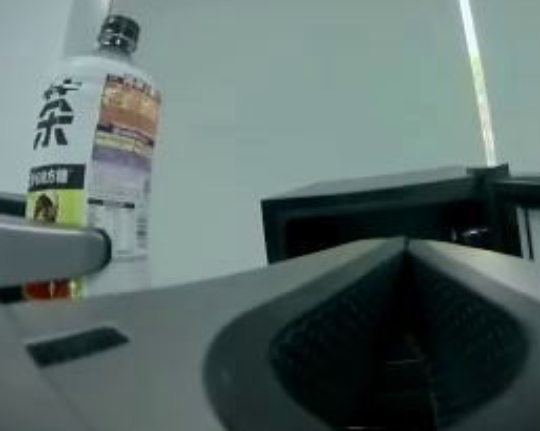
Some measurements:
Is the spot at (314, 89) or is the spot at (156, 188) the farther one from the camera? spot at (156, 188)
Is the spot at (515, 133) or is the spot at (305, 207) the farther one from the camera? spot at (515, 133)
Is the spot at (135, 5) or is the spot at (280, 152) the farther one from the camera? spot at (135, 5)
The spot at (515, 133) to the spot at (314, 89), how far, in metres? 0.85
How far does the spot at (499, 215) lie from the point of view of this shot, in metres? 0.39
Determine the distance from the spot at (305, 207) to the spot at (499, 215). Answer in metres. 0.30
